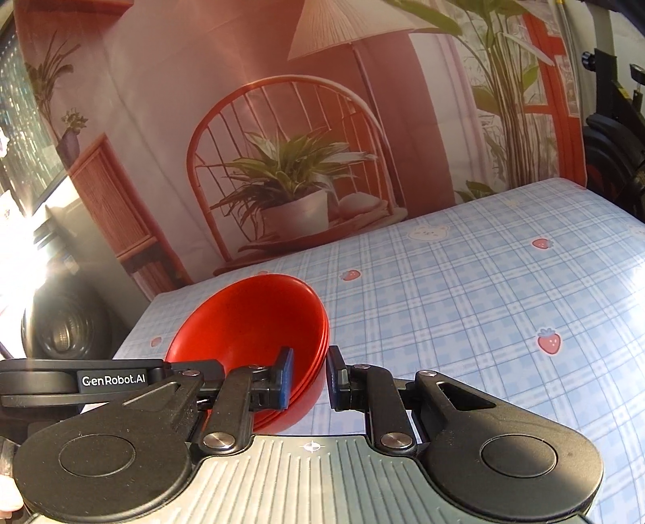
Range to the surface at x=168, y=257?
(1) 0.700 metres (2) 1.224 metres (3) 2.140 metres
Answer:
(1)
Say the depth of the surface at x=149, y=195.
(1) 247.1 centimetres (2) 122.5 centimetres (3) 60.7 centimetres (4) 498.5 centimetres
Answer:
(3)
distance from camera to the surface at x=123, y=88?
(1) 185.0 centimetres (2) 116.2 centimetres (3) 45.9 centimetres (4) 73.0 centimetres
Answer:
(3)
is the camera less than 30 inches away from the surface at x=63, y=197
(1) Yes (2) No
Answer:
(2)
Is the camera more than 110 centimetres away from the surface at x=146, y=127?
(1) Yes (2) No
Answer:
(2)
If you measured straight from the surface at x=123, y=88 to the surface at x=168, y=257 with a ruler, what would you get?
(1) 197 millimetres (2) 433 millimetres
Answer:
(2)
